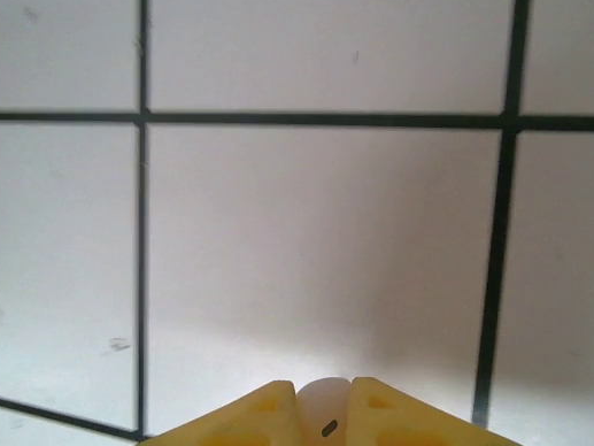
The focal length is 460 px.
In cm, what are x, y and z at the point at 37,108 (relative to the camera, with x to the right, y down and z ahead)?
(-8.3, -3.6, 14.8)

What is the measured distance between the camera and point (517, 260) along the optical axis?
10.4 cm

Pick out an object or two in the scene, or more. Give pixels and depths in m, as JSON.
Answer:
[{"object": "white earbud", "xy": [323, 417], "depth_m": 0.091}]

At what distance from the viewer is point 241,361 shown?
5.12 inches

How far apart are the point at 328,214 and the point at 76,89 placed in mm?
88

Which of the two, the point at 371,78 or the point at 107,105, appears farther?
the point at 107,105

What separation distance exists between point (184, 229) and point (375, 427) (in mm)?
84

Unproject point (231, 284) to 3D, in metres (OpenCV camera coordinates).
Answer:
(-0.019, 0.018, 0.130)

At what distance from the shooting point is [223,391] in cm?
13.3

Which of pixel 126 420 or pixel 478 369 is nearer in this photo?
pixel 478 369

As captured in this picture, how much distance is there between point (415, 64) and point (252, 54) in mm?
43

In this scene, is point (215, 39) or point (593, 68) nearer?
point (593, 68)

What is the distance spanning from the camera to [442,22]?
0.349ft

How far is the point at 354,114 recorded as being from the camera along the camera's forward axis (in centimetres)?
11.5

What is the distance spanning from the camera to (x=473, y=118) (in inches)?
4.16

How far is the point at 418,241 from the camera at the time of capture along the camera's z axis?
112 mm

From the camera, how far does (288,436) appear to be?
6.7 cm

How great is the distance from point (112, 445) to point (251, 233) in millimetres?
88
